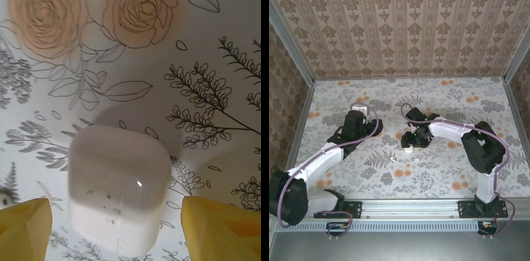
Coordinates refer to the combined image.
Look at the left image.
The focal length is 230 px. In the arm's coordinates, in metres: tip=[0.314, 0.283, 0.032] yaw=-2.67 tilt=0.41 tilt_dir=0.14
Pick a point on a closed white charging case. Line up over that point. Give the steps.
Closed white charging case: at (117, 174)
Going straight down, the gripper lands at: (116, 207)
Offset right in the image ≈ 0.001 m
Offset up in the image ≈ 0.016 m
Image right, in the arm's axes = (cos(yaw), sin(yaw)) = (cos(-2.67), sin(-2.67)) = (-0.891, -0.454)
Image up, in the arm's axes = (-sin(yaw), cos(yaw)) = (0.454, -0.891)
Move = offset right × image right + offset up × image up = 0.001 × (-0.891, -0.454) + 0.016 × (0.454, -0.891) = (0.006, -0.015) m
Goal = tip + move = (0.314, 0.283) + (0.006, -0.015) = (0.320, 0.268) m
Length of the move = √(0.006² + (-0.015)²) = 0.016 m
Lined up already (within 0.02 m)? 0.016 < 0.02, so yes
